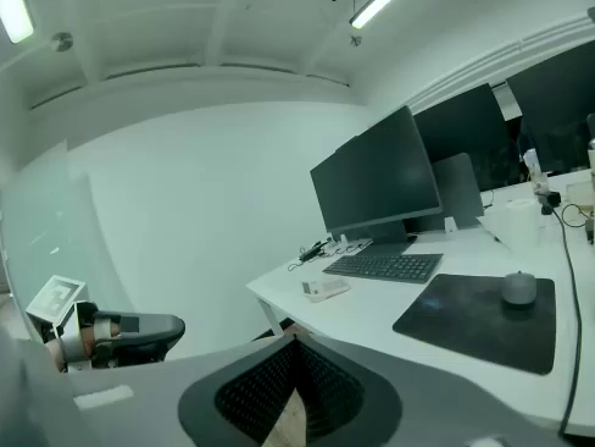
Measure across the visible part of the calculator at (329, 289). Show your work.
True size ~ 12.9 cm
Edges: (304, 292), (349, 288)
Size in pixels = sqrt((349 - 304)**2 + (292 - 288)**2) = 45 px
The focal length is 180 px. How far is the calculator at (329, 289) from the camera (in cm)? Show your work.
Distance = focal length * true size / size in pixels = 180 * 12.9 / 45 = 51.6 cm
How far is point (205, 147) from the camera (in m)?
1.52
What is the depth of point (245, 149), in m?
1.69
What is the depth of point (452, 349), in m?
0.19
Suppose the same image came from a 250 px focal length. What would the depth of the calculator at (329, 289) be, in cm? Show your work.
Distance = focal length * true size / size in pixels = 250 * 12.9 / 45 = 71.7 cm
